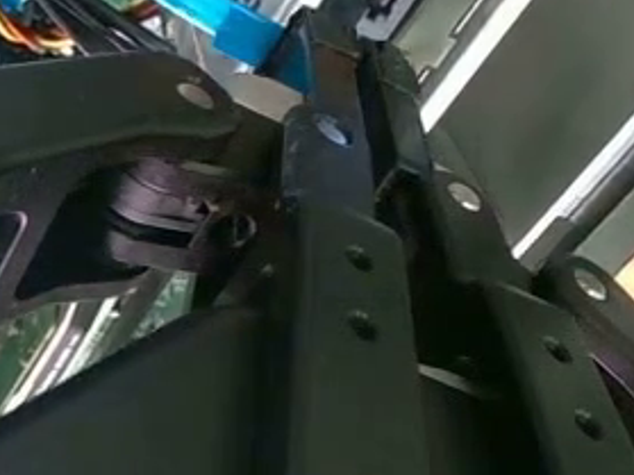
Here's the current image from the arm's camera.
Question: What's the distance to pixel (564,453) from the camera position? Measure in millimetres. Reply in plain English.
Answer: Pixel (564,453) lies at roughly 84 millimetres from the camera.

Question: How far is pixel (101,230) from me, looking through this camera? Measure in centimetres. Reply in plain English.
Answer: Seen from the camera, pixel (101,230) lies at a depth of 11.2 centimetres.

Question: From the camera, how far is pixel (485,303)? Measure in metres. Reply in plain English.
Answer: The distance from the camera to pixel (485,303) is 0.103 metres.

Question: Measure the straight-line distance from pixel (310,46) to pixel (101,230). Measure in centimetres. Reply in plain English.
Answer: Pixel (101,230) lies at a distance from pixel (310,46) of about 5.2 centimetres.

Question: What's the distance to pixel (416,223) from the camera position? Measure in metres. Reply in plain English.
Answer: Relative to the camera, pixel (416,223) sits at a depth of 0.126 metres.

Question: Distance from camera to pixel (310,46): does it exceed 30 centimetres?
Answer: no

